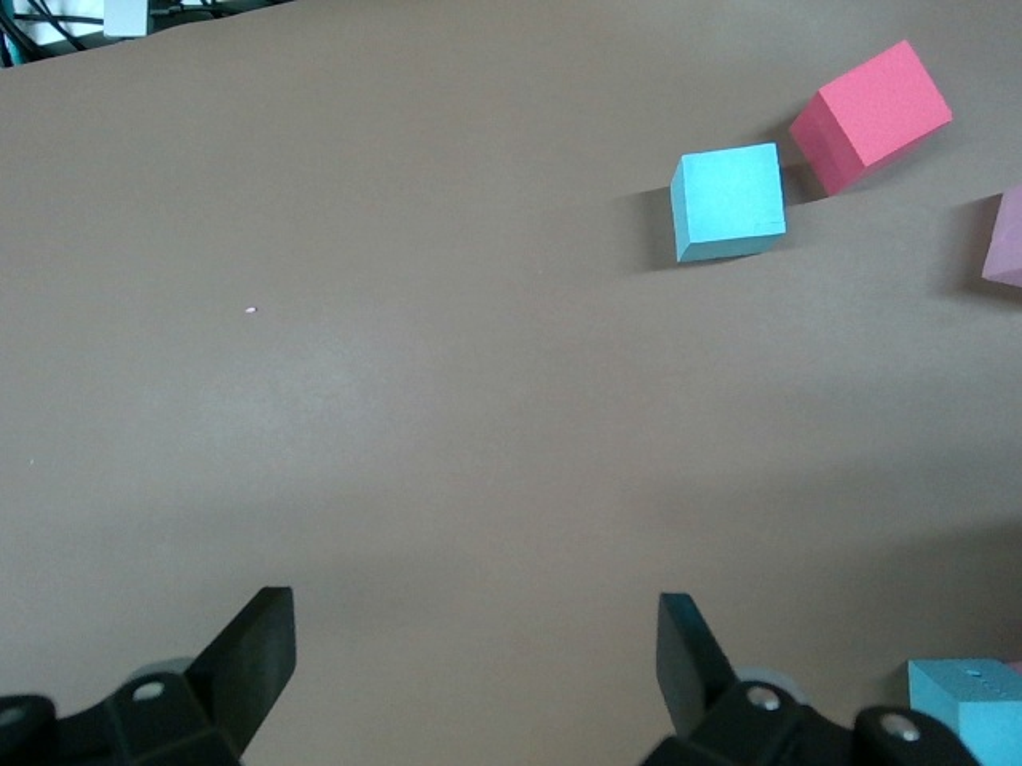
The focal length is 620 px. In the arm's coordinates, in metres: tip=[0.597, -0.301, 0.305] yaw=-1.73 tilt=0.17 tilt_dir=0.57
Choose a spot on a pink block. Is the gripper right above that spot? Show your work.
Pink block: pixel (867, 118)
Going straight down, the gripper lands at: (548, 485)
Gap right in the image: about 0.213 m
Gap up in the image: about 0.238 m
Image right, in the arm's axes = (cos(yaw), sin(yaw)) = (cos(-1.73), sin(-1.73)) = (-0.159, -0.987)
Image up, in the arm's axes = (-sin(yaw), cos(yaw)) = (0.987, -0.159)
Move = gap right * image right + gap up * image up = 0.213 * (-0.159, -0.987) + 0.238 * (0.987, -0.159) = (0.201, -0.248) m
Goal = tip + move = (0.597, -0.301) + (0.201, -0.248) = (0.798, -0.549) m
Length of the move = sqrt(0.201^2 + (-0.248)^2) = 0.319 m
Lined up (within 0.02 m)? 0.319 >= 0.02, so no
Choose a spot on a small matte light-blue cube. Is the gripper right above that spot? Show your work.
Small matte light-blue cube: pixel (725, 190)
Going straight down, the gripper lands at: (548, 485)
Gap right in the image: about 0.124 m
Gap up in the image: about 0.197 m
Image right, in the arm's axes = (cos(yaw), sin(yaw)) = (cos(-1.73), sin(-1.73)) = (-0.159, -0.987)
Image up, in the arm's axes = (-sin(yaw), cos(yaw)) = (0.987, -0.159)
Move = gap right * image right + gap up * image up = 0.124 * (-0.159, -0.987) + 0.197 * (0.987, -0.159) = (0.175, -0.154) m
Goal = tip + move = (0.597, -0.301) + (0.175, -0.154) = (0.772, -0.455) m
Length of the move = sqrt(0.175^2 + (-0.154)^2) = 0.233 m
Lined up (within 0.02 m)? 0.233 >= 0.02, so no
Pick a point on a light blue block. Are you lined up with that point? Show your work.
Light blue block: pixel (974, 694)
Going straight down, the gripper lands at: (548, 485)
Gap right in the image: about 0.272 m
Gap up in the image: about -0.130 m
Image right, in the arm's axes = (cos(yaw), sin(yaw)) = (cos(-1.73), sin(-1.73)) = (-0.159, -0.987)
Image up, in the arm's axes = (-sin(yaw), cos(yaw)) = (0.987, -0.159)
Move = gap right * image right + gap up * image up = 0.272 * (-0.159, -0.987) + (-0.130) * (0.987, -0.159) = (-0.172, -0.248) m
Goal = tip + move = (0.597, -0.301) + (-0.172, -0.248) = (0.425, -0.549) m
Length of the move = sqrt((-0.172)^2 + (-0.248)^2) = 0.302 m
Lined up (within 0.02 m)? 0.302 >= 0.02, so no
